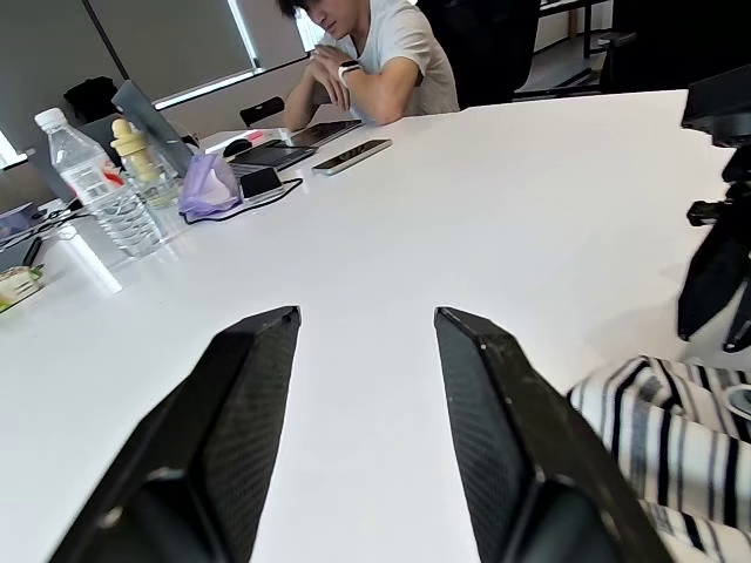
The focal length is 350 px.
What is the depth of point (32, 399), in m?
0.346
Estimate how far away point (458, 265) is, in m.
0.330
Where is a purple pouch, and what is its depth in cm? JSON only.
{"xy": [211, 188], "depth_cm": 65.6}
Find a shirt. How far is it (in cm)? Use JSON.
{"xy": [669, 412], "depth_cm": 15.7}
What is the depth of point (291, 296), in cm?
36.8
